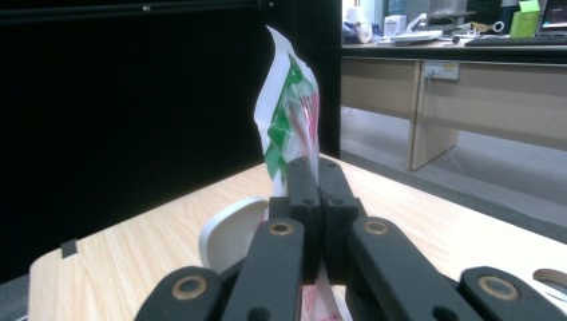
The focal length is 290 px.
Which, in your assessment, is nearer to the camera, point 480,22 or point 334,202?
point 334,202

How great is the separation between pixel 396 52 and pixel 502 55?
1.364 ft

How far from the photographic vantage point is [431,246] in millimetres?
414

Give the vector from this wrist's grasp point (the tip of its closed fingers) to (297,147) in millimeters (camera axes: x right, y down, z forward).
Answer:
(-3, -12, 17)

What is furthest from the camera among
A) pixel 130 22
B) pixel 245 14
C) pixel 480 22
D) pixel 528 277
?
pixel 480 22

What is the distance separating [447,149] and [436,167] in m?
0.238

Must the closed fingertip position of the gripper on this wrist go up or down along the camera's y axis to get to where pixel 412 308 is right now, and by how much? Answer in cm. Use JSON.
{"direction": "down", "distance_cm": 1.7}

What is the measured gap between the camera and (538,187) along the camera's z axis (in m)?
1.682

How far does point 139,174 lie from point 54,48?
0.509 meters

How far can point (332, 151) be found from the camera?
63.80 inches

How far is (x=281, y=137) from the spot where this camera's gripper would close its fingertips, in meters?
0.032

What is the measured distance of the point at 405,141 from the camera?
241.0cm

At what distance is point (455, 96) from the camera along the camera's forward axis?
5.223ft

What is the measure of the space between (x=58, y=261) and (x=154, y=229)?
147mm

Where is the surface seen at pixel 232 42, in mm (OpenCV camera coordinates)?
(-220, -509, 1245)

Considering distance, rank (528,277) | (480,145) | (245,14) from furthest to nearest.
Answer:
(480,145) > (245,14) > (528,277)

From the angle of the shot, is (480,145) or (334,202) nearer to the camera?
(334,202)

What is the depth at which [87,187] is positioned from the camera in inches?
42.86

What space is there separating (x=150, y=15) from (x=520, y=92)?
1.657m

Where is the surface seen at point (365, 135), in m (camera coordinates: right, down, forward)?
(0.743, -0.224, 2.622)

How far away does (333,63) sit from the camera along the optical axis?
1.453 metres

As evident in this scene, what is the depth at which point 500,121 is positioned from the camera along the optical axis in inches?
58.22

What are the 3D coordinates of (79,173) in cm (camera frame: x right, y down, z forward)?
(-74.9, 4.6, 106.2)

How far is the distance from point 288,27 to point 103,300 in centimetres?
125.1

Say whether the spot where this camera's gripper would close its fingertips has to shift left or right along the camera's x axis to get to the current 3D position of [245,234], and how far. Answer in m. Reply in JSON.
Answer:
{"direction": "left", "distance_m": 0.041}

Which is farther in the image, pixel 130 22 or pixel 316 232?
pixel 130 22

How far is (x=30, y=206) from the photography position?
1.018 metres
